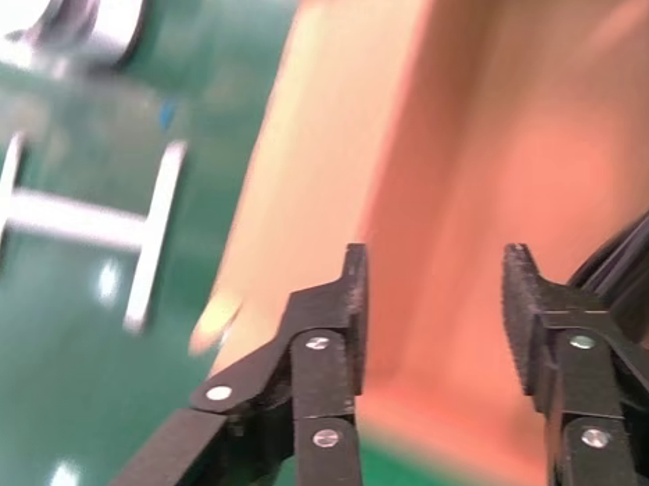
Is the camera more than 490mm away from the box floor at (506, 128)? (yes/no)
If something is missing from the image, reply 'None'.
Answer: no
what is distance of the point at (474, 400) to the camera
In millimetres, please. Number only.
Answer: 277
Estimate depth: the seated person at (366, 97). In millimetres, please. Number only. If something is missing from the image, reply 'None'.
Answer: None
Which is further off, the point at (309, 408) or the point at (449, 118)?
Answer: point at (449, 118)
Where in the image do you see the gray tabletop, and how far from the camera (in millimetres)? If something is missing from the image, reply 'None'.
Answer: None
